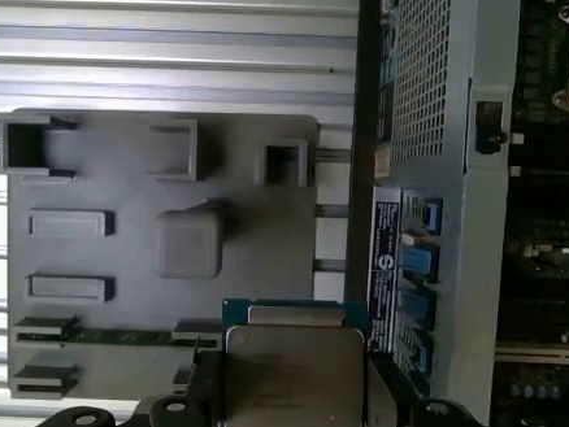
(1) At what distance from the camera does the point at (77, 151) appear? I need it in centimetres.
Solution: 35cm
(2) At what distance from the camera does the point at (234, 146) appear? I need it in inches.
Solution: 14in
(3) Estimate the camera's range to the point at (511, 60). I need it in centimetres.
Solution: 19cm
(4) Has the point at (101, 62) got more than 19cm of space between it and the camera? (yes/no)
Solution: yes
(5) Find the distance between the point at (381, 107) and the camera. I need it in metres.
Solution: 0.34m
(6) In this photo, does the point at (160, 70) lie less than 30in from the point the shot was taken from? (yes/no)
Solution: yes
